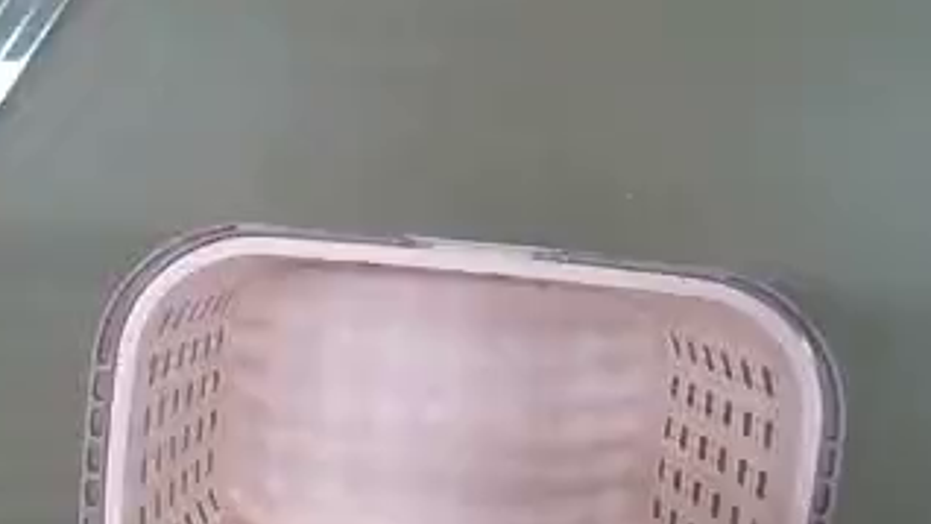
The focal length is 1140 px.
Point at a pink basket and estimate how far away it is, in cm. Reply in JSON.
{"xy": [423, 481], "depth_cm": 63.2}
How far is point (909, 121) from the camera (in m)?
0.594
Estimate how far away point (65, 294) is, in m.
0.629
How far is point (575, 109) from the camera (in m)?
0.601
